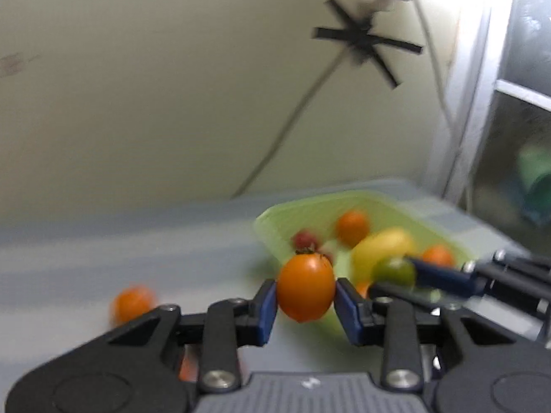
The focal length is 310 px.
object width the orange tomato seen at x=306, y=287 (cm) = 2.7
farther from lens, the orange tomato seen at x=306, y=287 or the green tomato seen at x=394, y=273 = green tomato
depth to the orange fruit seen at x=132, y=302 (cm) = 20.3
